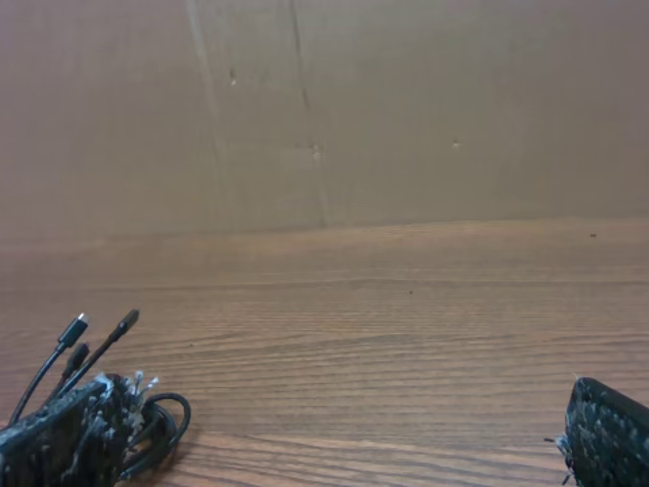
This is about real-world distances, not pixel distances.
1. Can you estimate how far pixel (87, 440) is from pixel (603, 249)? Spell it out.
Fifty-four centimetres.
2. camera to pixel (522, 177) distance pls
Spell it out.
Fifty-seven centimetres.
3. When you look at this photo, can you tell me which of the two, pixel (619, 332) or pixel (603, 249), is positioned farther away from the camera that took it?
Pixel (603, 249).
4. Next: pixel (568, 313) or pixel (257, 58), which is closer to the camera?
Pixel (568, 313).
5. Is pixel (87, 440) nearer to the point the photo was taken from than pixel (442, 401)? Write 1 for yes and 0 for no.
1
